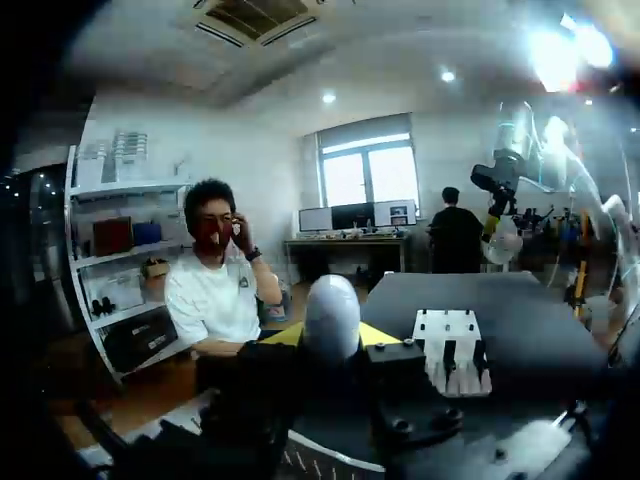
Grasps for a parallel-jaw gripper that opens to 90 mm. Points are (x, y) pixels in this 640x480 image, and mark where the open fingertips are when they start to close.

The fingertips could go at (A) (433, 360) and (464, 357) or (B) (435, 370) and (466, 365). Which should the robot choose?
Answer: A

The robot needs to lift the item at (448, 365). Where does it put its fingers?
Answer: [[437, 359], [460, 357]]

